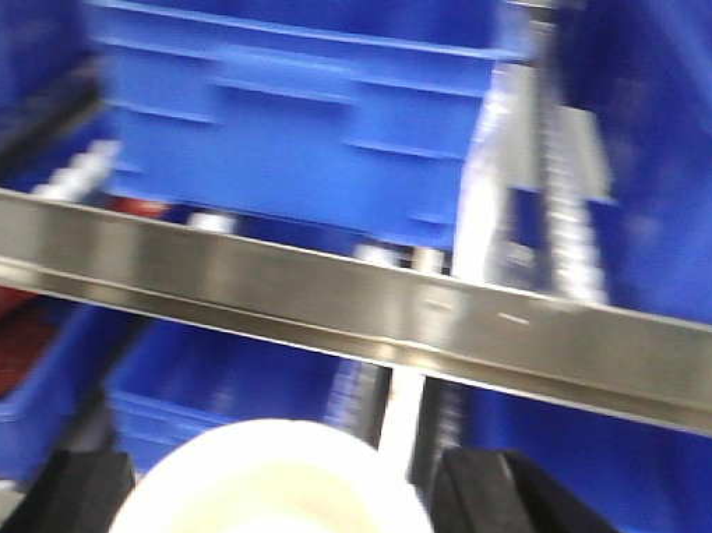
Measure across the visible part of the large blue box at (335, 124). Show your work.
Real span ≈ 28.7 cm
Edge pixels: (115, 124), (475, 124)
Apparent span = 475 − 115 = 360 px
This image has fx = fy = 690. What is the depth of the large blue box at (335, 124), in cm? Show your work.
Distance = focal length × real span / apparent span = 690 × 28.7 / 360 = 55.0 cm
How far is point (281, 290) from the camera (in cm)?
57.2
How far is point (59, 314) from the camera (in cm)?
110.0
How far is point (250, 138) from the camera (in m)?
0.557
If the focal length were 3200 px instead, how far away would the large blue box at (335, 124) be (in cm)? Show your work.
Distance = focal length × real span / apparent span = 3200 × 28.7 / 360 = 255.1 cm
